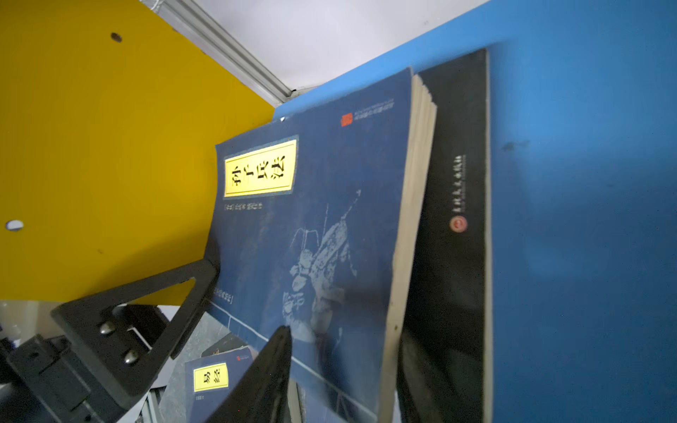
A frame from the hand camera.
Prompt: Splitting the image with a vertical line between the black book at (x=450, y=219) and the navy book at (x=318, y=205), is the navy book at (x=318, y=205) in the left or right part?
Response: left

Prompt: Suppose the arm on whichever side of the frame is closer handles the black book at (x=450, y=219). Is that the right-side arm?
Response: yes

